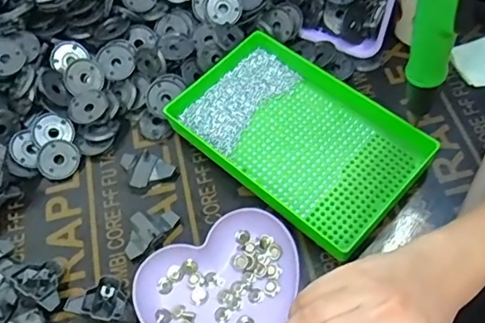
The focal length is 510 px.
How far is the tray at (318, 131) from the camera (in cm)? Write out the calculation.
Endpoints: (214, 65), (394, 206)
Physical span ≈ 24.3 cm
Apparent span = √((394 - 214)² + (206 - 65)²) = 229 px
Depth = focal length × physical span / apparent span = 510 × 24.3 / 229 = 54.1 cm
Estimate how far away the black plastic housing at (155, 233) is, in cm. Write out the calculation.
Endpoints: (172, 210), (128, 259)
Physical span ≈ 6.6 cm
Apparent span = √((172 - 128)² + (259 - 210)²) = 66 px
Depth = focal length × physical span / apparent span = 510 × 6.6 / 66 = 51.0 cm
